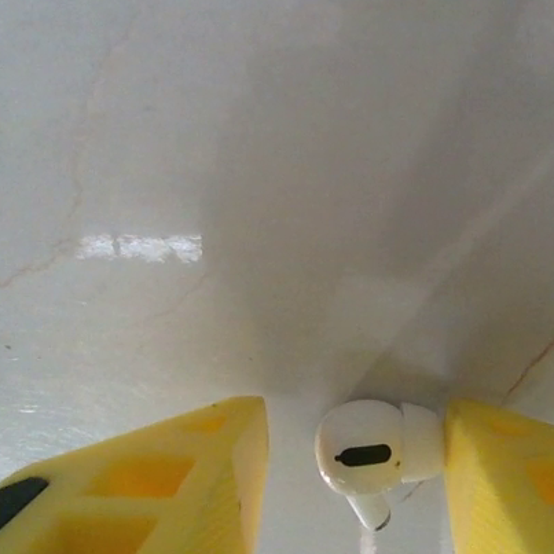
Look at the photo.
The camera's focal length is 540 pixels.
**Determine whether the white earbud at (374, 448) is narrower than 2 inches.
A: Yes B: No**
A

